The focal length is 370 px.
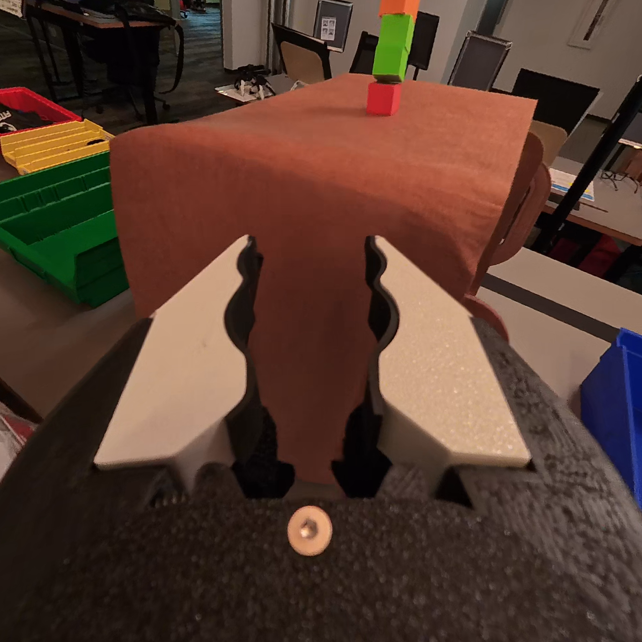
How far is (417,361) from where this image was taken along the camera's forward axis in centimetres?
8.2

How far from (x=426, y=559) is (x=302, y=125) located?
11.84 inches

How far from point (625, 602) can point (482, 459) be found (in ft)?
0.071

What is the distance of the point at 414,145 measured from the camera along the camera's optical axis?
24.4 cm

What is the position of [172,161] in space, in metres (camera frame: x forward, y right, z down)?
(0.228, -0.097, -0.106)

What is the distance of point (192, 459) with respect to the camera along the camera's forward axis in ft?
0.220

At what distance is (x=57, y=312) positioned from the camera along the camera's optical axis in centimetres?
48.0

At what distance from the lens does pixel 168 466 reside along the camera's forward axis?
0.065 metres

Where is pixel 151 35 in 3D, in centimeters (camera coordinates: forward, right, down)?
(285.0, -146.0, -246.3)

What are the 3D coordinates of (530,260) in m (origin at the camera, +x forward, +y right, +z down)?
(0.728, 0.417, -0.126)

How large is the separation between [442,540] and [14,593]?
56 mm

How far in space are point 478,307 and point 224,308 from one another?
0.175 m

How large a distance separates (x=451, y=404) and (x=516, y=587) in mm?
30

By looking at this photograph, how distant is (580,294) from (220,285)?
2.515 feet

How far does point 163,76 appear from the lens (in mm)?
4194

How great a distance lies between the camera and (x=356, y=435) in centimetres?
27.0

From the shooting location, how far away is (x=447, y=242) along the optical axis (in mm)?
184

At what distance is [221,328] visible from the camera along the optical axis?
0.294ft
